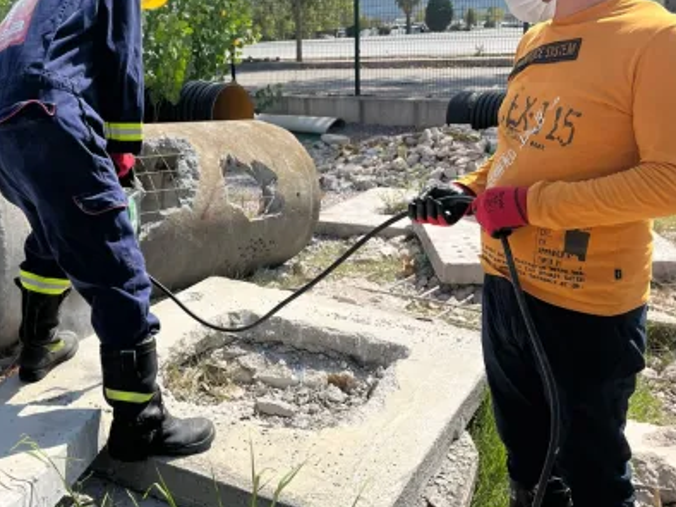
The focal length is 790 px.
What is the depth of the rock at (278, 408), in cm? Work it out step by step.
Opposite edges: (255, 403), (295, 413)
True size ≈ 15.3 cm
Apparent size = √((295 - 255)² + (413 - 403)²) = 41 px
Depth = focal length × true size / apparent size = 790 × 15.3 / 41 = 294.8 cm
